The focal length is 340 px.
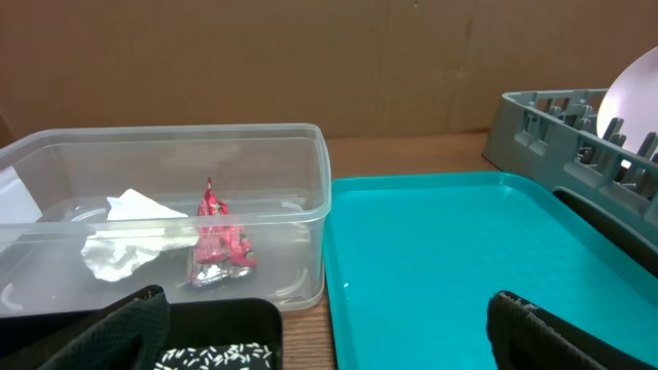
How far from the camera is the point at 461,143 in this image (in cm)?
60.9

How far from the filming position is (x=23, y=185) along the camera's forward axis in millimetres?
334

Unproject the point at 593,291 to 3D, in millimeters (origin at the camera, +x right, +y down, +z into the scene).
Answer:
(246, 99, 308)

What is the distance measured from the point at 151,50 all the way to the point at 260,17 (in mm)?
179

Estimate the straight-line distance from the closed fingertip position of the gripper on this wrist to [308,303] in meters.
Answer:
0.21

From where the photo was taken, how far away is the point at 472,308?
0.957ft

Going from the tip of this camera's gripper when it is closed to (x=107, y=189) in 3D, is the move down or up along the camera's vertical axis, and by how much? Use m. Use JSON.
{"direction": "up", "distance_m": 0.029}

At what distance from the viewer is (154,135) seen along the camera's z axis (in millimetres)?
372

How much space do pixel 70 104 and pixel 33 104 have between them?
0.06 meters

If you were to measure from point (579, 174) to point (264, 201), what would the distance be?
0.38 metres

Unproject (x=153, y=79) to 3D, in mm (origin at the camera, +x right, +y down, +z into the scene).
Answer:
(-287, -173, 541)

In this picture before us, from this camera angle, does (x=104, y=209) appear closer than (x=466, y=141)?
Yes

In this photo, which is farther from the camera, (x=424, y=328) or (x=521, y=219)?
(x=521, y=219)

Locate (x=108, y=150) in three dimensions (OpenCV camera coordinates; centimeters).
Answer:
(-25.1, -4.0, 37.6)

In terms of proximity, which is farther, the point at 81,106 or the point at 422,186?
the point at 81,106

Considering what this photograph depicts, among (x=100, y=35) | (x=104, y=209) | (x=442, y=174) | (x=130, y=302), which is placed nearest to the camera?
(x=130, y=302)

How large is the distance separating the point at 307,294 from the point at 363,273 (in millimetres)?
64

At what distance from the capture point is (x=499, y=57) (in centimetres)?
58.3

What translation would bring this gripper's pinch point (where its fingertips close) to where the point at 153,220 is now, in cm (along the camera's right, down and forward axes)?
(-11.8, -1.0, 12.9)

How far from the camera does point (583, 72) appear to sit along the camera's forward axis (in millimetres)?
615

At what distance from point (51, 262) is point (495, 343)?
380 millimetres

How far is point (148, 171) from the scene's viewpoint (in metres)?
0.39

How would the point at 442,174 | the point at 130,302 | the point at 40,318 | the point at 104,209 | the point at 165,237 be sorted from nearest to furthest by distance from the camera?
the point at 130,302 → the point at 40,318 → the point at 165,237 → the point at 104,209 → the point at 442,174

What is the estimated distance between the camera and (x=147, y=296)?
85 mm

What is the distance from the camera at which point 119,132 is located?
36.8 cm

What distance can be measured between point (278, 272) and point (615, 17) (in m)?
0.71

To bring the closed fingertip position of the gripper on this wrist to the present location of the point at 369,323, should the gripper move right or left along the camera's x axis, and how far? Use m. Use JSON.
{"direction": "right", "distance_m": 0.034}
